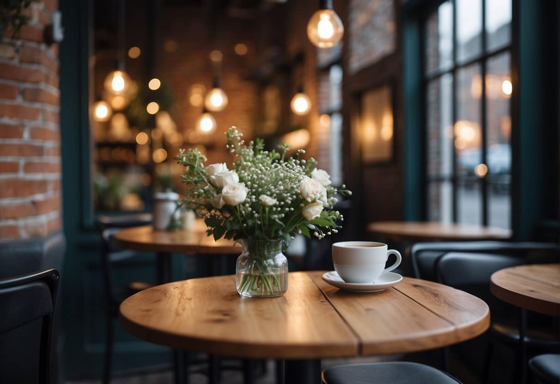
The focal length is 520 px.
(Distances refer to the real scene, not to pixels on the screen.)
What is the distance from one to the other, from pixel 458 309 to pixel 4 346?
152cm

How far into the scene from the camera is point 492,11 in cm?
313

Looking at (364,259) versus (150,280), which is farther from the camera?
(150,280)

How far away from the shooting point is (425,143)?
411cm

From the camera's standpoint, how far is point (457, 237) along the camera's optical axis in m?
2.74

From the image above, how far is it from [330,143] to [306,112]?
22.5 inches

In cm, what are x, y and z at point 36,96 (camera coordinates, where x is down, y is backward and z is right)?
(-41, -222, -104)

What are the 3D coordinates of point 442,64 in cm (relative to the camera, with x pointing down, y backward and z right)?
(-94, -386, 121)

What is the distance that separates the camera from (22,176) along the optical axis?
85.0 inches

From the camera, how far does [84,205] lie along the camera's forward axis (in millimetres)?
3160

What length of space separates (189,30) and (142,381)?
688 cm

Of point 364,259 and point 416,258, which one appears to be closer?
point 364,259

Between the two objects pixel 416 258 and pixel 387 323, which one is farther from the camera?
pixel 416 258

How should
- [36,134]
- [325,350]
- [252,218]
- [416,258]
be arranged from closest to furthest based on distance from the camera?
[325,350]
[252,218]
[416,258]
[36,134]

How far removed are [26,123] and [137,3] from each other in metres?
6.87

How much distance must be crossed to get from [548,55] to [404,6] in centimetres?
161

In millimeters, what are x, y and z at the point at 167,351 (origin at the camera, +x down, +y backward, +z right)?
(988, -3229, -700)

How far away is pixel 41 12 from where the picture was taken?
2303 mm

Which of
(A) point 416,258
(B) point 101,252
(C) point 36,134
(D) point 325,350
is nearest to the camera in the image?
(D) point 325,350

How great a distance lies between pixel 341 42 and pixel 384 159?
5.33 ft

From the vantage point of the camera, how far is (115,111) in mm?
8227

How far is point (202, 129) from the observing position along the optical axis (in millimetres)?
4820

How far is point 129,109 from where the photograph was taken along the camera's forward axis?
7.92 metres
